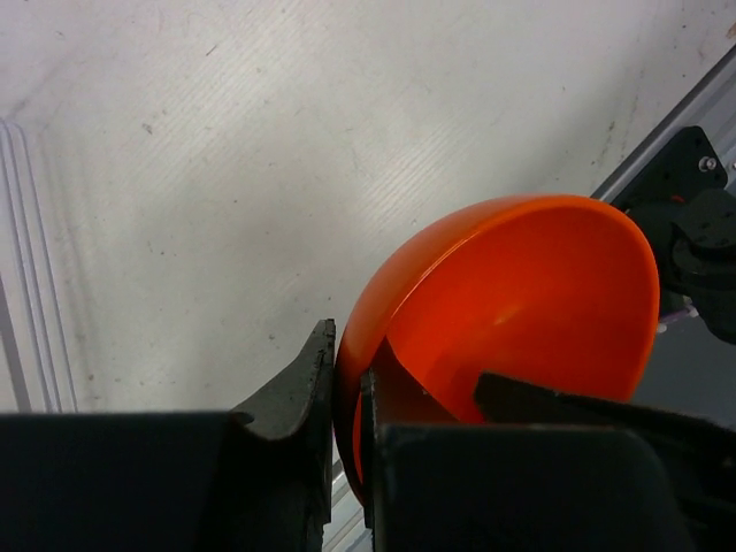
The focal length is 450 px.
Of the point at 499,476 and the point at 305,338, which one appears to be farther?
the point at 305,338

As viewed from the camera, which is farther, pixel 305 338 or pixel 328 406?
pixel 305 338

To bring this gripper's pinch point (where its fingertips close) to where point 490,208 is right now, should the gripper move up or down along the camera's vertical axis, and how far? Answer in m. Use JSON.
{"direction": "up", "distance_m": 0.042}

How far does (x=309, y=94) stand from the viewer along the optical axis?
301 mm

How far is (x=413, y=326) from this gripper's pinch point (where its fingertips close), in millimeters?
25

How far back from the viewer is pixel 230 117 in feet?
0.956

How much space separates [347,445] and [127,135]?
257 millimetres

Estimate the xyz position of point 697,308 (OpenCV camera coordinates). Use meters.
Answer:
(0.219, 0.020, 0.301)

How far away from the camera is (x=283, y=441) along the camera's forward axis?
0.196 feet

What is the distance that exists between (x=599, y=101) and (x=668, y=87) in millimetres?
70

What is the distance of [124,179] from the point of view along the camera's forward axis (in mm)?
282

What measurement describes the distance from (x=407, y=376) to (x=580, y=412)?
3.03 inches

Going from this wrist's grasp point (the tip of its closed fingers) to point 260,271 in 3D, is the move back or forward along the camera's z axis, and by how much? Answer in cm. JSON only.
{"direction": "forward", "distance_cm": 17.1}

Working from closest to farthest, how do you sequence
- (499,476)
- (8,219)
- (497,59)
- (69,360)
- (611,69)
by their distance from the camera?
(499,476)
(8,219)
(69,360)
(497,59)
(611,69)

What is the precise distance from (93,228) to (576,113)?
0.365 meters

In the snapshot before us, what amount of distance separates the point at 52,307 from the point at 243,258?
12.4 centimetres

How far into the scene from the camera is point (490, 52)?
0.328 meters

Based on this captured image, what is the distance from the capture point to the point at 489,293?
0.165 metres

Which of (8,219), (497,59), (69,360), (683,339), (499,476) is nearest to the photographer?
(499,476)

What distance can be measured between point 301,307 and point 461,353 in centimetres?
18.3

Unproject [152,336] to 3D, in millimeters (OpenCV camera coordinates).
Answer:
(-155, 39, 309)

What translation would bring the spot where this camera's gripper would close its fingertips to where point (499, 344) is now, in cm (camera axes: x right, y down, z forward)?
(5.7, 0.1, 2.7)

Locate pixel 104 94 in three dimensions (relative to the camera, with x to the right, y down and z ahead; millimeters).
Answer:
(-165, -112, 269)

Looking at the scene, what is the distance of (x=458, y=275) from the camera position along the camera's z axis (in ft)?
0.506

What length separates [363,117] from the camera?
0.314 metres

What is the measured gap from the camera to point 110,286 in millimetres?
295
